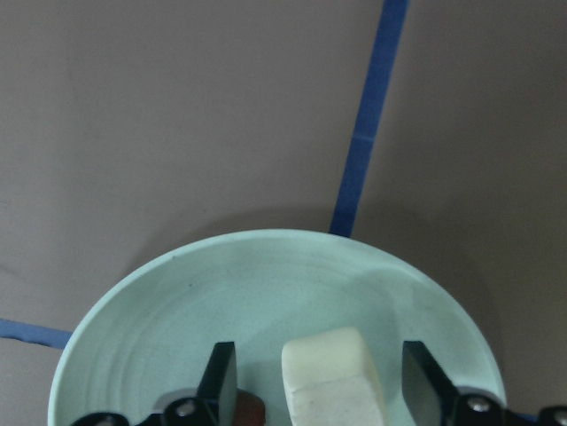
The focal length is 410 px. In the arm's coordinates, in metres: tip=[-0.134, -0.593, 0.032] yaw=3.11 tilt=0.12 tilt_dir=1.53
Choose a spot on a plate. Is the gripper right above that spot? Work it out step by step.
Plate: at (262, 288)
Spot straight below the gripper: (317, 361)
Gap right in the image ~ -0.023 m
Gap up in the image ~ 0.018 m
Image right, in the arm's axes = (cos(yaw), sin(yaw)) = (cos(3.11), sin(3.11)) = (-1.000, 0.032)
Image up, in the arm's axes = (-sin(yaw), cos(yaw)) = (-0.032, -1.000)
Move = gap right * image right + gap up * image up = -0.023 * (-1.000, 0.032) + 0.018 * (-0.032, -1.000) = (0.022, -0.019) m
New position = tip + move = (-0.134, -0.593) + (0.022, -0.019) = (-0.112, -0.612) m
Distance to move = sqrt(0.022**2 + (-0.019)**2) = 0.029 m
Lined up (within 0.02 m)? 0.029 >= 0.02, so no
